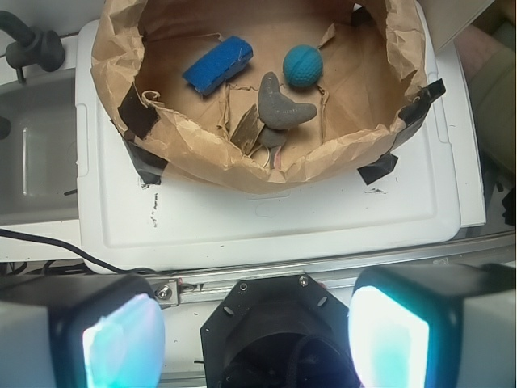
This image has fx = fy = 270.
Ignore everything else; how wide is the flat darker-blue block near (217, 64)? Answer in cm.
Close to 3.4 centimetres.
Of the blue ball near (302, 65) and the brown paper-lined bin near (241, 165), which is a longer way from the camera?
the blue ball
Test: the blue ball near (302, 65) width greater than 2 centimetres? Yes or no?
Yes.
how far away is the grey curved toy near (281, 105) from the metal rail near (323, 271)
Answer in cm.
Roughly 17.1 centimetres in a straight line.
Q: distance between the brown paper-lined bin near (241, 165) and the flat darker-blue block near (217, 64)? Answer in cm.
15.6 centimetres or so.
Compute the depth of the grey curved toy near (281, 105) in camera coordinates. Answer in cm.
Approximately 24.6 centimetres.
